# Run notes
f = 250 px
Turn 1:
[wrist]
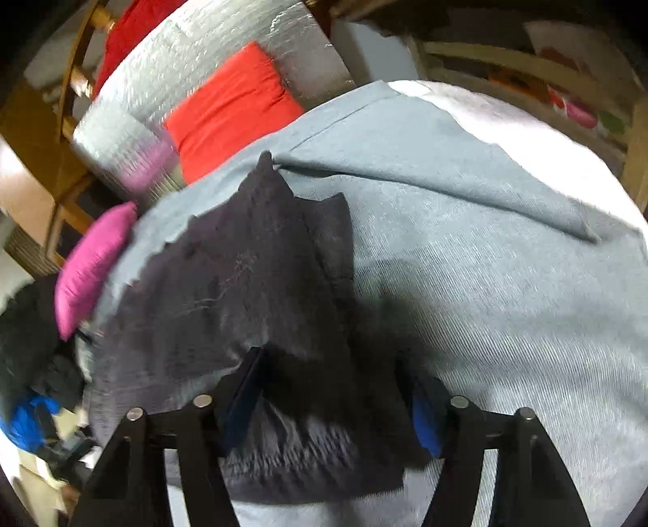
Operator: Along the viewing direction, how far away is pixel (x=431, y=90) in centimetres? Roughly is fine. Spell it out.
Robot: Thirty-two centimetres
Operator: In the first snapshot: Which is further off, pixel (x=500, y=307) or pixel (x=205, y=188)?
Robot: Pixel (x=205, y=188)
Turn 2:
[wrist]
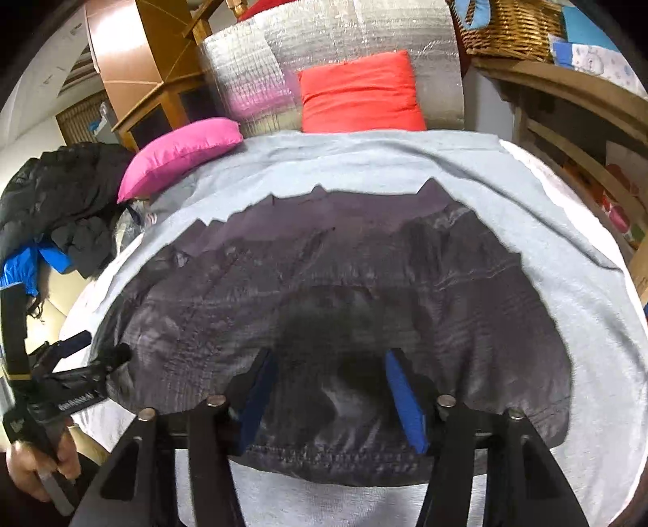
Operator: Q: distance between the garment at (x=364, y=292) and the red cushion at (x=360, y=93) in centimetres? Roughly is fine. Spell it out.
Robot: Seventy-eight centimetres
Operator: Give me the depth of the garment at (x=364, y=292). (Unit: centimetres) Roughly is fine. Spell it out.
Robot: Seventeen centimetres
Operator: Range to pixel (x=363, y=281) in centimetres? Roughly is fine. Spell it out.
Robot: Seventeen centimetres
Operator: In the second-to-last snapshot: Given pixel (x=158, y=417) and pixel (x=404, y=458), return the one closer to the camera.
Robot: Pixel (x=158, y=417)
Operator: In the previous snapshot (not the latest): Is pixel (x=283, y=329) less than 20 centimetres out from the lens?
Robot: Yes
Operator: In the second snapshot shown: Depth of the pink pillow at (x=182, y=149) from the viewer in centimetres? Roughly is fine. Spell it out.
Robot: Forty-nine centimetres
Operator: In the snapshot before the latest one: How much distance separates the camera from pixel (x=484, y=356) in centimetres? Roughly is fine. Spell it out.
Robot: Twelve centimetres
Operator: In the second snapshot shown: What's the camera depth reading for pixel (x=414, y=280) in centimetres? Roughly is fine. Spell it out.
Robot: Seventeen centimetres
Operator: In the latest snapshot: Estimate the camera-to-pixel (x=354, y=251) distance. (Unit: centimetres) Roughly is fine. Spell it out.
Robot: Nineteen centimetres
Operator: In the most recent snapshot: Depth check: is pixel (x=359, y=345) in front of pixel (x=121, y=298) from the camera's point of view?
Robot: Yes
